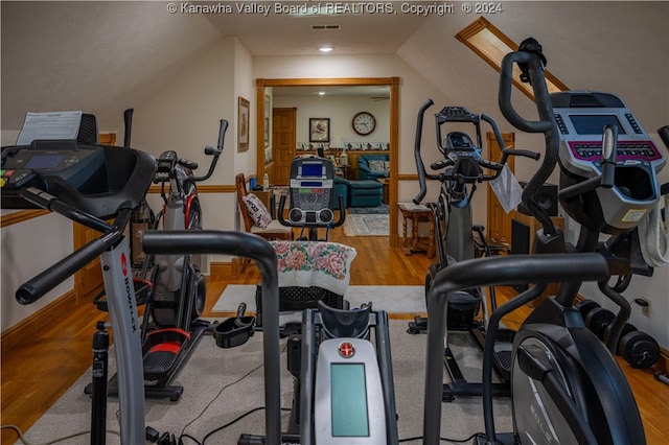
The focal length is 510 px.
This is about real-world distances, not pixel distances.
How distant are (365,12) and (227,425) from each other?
327 cm

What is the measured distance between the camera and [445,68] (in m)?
5.05

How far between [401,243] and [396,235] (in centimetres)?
12

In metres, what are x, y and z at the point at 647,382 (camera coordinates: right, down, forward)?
(1.65, 0.85, 2.71)

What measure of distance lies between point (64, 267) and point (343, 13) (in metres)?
3.67

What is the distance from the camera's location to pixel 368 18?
4336 mm

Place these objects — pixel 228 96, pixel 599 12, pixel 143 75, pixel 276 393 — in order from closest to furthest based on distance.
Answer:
pixel 276 393
pixel 599 12
pixel 143 75
pixel 228 96

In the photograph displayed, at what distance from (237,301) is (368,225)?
403 centimetres

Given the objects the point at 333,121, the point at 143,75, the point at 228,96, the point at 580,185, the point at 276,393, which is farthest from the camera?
the point at 333,121

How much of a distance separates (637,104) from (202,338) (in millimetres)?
2914

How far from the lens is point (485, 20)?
3441 millimetres

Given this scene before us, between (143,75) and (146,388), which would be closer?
(146,388)

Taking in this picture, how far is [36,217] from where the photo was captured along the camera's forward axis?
3.43 meters

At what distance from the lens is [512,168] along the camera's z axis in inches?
200

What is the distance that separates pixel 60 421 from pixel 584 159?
7.89 feet

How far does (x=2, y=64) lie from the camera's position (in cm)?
261

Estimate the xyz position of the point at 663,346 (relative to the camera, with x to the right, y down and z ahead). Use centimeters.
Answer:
(182, 69, 285)

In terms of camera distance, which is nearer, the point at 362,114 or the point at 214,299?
the point at 214,299

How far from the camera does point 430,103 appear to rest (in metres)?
2.99

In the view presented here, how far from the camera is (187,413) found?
96.1 inches

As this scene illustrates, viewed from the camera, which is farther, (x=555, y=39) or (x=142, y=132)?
(x=142, y=132)

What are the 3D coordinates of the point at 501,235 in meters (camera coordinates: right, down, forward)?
(1.76, 0.14, 5.42)

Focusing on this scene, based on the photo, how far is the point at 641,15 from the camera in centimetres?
238
